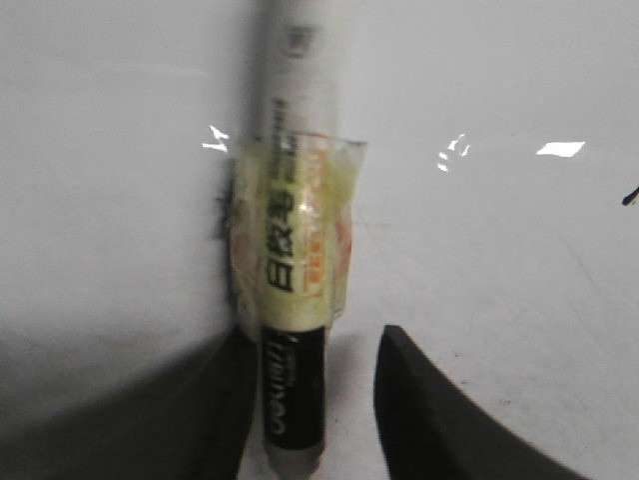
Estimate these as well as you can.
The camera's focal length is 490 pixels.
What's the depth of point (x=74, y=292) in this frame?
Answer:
About 114 millimeters
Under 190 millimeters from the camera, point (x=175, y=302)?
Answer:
Yes
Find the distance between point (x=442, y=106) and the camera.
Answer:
About 128 millimeters
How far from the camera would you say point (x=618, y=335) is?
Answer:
About 166 millimeters
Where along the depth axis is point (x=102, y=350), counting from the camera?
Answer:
About 119 millimeters
